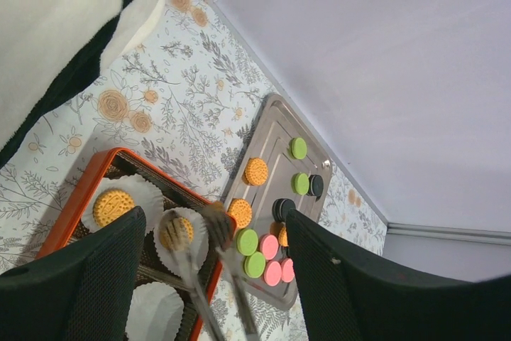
The orange box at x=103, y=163 sits 8.1 in from the gripper's fingertips.
